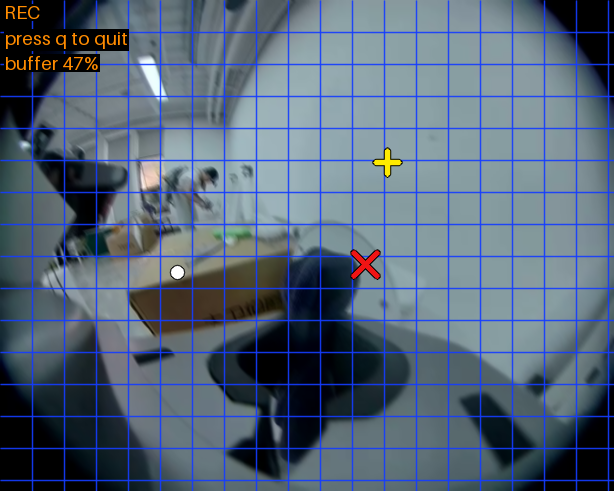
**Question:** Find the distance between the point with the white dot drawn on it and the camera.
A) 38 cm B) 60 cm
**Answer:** A) 38 cm

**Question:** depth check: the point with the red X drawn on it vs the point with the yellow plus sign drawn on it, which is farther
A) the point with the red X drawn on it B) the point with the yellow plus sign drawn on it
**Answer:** B) the point with the yellow plus sign drawn on it

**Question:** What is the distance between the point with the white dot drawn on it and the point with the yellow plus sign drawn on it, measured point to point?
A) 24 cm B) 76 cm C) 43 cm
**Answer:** B) 76 cm

